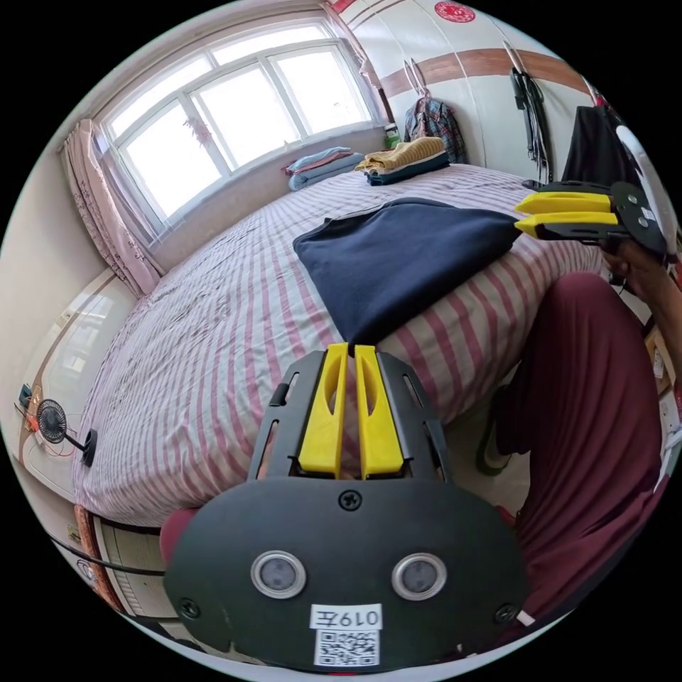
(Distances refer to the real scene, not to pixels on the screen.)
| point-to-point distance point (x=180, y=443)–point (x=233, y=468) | 117 mm. |
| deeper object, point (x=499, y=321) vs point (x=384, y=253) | Point (x=384, y=253). |
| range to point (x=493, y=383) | 312 mm. |
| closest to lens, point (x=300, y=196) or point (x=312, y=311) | Point (x=312, y=311). |
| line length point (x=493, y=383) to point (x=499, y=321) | 162 mm. |
